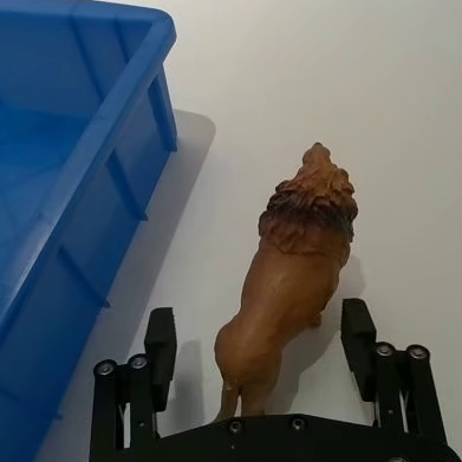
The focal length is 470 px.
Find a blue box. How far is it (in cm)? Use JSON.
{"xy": [23, 128], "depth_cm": 27.7}
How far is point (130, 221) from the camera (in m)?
0.23
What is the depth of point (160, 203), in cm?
24.7
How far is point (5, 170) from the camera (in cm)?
25.8
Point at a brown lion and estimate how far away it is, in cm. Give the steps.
Position in the image: (306, 232)
Edge pixels: (247, 273), (326, 302)
Size in the image = √((326 − 247)² + (302 − 273)²) = 84 px
Actual size ≈ 3.0 cm
Depth = focal length × actual size ÷ size in the image = 470 × 3.0 ÷ 84 = 16.8 cm
